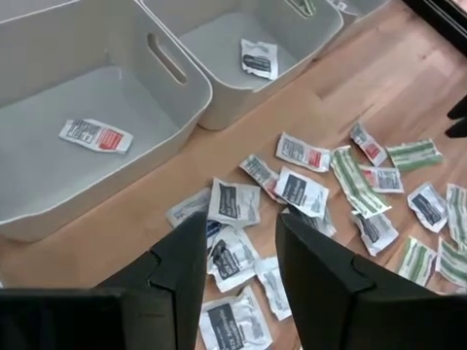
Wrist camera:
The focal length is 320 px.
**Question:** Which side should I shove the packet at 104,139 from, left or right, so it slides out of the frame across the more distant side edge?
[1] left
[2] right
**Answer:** [1]

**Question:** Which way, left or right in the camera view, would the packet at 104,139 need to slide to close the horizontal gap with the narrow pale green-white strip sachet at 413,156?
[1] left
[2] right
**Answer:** [2]

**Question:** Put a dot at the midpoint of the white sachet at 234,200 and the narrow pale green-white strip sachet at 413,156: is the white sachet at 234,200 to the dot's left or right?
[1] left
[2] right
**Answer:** [1]

